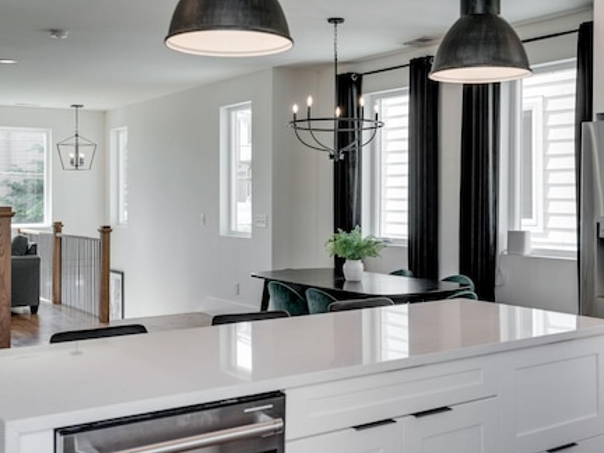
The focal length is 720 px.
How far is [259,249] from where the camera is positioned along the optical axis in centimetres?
755

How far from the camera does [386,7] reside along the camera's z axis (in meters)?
4.90

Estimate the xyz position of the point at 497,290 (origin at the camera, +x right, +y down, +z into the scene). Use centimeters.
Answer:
(149, 48, 544)

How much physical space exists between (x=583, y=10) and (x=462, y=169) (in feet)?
4.59

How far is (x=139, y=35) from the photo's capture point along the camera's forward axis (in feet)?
19.4

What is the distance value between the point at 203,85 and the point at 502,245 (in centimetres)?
455

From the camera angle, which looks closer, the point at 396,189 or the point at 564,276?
the point at 564,276

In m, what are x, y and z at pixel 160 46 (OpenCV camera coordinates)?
(-1.25, -1.58, 6.36)

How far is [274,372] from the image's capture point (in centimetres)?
189

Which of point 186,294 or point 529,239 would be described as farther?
point 186,294

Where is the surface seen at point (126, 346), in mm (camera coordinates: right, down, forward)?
(-548, 374, 2273)

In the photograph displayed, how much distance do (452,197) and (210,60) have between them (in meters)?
2.78

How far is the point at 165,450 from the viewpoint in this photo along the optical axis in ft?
5.27

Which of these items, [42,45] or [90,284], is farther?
[90,284]

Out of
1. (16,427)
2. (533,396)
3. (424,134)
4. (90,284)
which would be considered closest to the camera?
(16,427)

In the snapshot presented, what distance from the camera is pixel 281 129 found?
7.34 meters

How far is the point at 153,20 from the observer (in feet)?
17.7

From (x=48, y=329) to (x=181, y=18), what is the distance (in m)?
6.04

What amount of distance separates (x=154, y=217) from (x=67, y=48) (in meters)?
3.66

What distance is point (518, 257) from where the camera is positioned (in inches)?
209

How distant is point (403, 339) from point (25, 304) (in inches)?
268

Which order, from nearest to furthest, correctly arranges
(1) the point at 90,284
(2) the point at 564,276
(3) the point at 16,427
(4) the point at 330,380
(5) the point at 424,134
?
1. (3) the point at 16,427
2. (4) the point at 330,380
3. (2) the point at 564,276
4. (5) the point at 424,134
5. (1) the point at 90,284

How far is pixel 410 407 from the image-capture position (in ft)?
6.81
